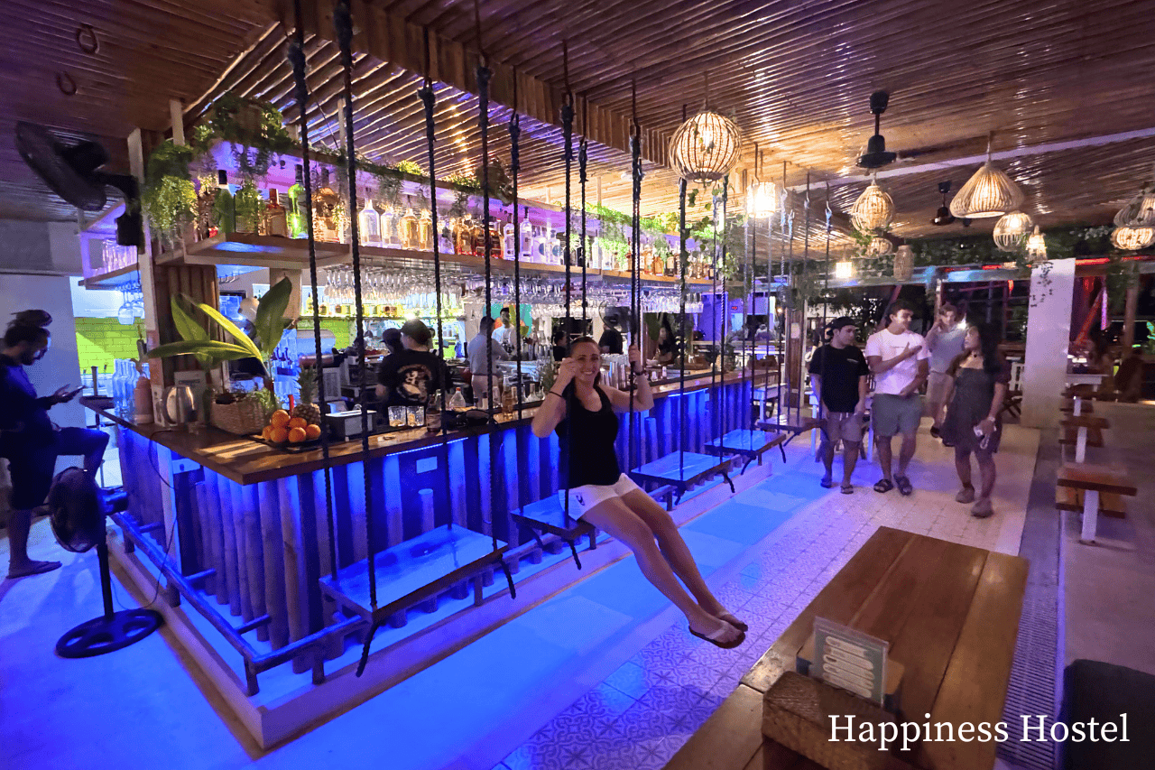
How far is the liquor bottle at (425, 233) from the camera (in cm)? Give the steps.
Endpoints: (425, 209), (426, 250)
True size ~ 25.5 cm
Apparent size = sqrt((426 - 425)**2 + (250 - 209)**2) = 41 px
Focal length ~ 550 px
Depth = focal length * true size / apparent size = 550 * 25.5 / 41 = 342.1 cm
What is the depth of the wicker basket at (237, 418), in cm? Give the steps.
Endpoints: (210, 416), (264, 416)
True size ~ 29.5 cm
Apparent size = 264 - 210 = 54 px
Depth = focal length * true size / apparent size = 550 * 29.5 / 54 = 300.5 cm
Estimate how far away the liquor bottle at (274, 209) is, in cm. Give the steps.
Endpoints: (271, 188), (277, 236)
True size ~ 24.5 cm
Apparent size = sqrt((277 - 271)**2 + (236 - 188)**2) = 48 px
Depth = focal length * true size / apparent size = 550 * 24.5 / 48 = 280.7 cm
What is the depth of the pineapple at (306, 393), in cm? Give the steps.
Endpoints: (303, 368), (308, 423)
True size ~ 30.7 cm
Apparent size = sqrt((308 - 303)**2 + (423 - 368)**2) = 55 px
Depth = focal length * true size / apparent size = 550 * 30.7 / 55 = 307.0 cm
